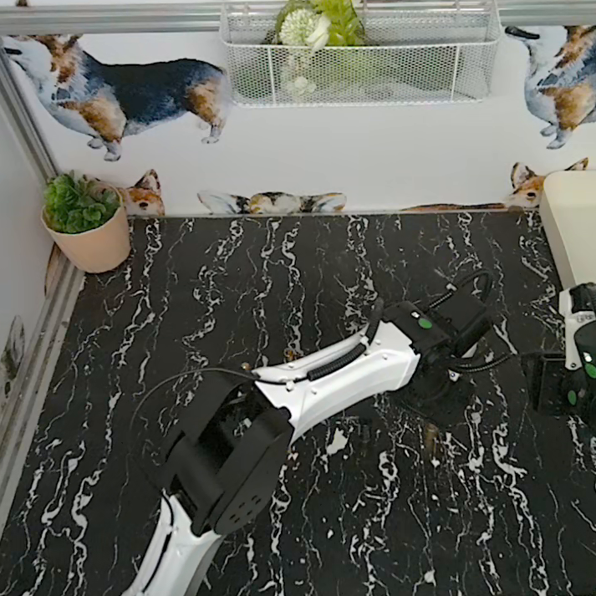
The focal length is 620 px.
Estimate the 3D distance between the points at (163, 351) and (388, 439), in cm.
40.3
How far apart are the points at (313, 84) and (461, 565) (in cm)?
69.4
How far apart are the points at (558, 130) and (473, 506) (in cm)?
67.8
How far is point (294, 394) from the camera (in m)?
0.544
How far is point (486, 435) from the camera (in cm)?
94.6
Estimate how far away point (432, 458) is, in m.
0.920
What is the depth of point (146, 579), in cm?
60.7
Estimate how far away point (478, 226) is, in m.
1.228
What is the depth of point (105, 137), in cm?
112.7
